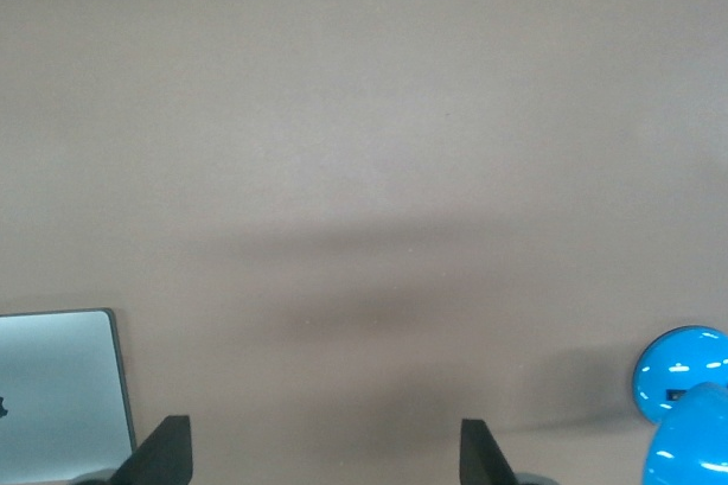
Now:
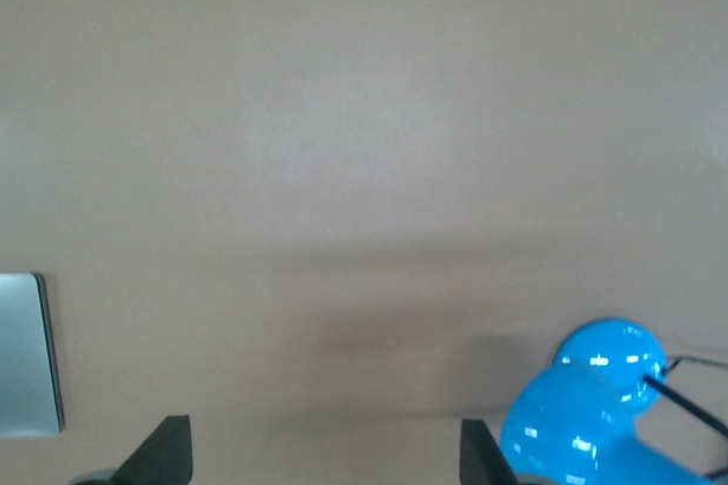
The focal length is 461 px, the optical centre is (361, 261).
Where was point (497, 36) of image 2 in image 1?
[577, 50]
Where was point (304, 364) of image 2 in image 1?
[386, 388]
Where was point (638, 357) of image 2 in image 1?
[719, 363]
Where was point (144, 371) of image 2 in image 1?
[221, 405]
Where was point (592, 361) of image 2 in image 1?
[672, 369]
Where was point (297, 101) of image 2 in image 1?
[376, 122]
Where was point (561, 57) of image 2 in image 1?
[640, 69]
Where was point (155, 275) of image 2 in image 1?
[232, 306]
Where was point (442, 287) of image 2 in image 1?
[525, 303]
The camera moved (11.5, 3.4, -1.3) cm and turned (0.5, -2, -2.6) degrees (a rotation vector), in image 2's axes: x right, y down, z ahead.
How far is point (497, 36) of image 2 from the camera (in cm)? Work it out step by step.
Same point in image 1: (577, 50)
Lens distortion: small
Corrected for the turn = (577, 50) rotated by (-0.5, 2, 2.6) degrees = (606, 62)
Shift in x = 606 - 497 = 109 px
Pixels from centre = 606 - 361 = 245 px
Depth = (focal length * move right - pixels from centre * move ahead) / shift = (461 * 11.5 - 245 * (-1.3)) / 109 = (5301.5 - (-318.5)) / 109 = 5620 / 109 = 51.6 cm
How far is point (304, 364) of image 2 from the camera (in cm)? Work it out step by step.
Same point in image 1: (386, 388)
Lens distortion: small
Corrected for the turn = (386, 388) rotated by (-0.5, 2, 2.6) degrees = (396, 394)
Shift in x = 396 - 304 = 92 px
Pixels from centre = 396 - 361 = 35 px
Depth = (focal length * move right - pixels from centre * move ahead) / shift = (461 * 11.5 - 35 * (-1.3)) / 92 = (5301.5 - (-45.5)) / 92 = 5347 / 92 = 58.1 cm
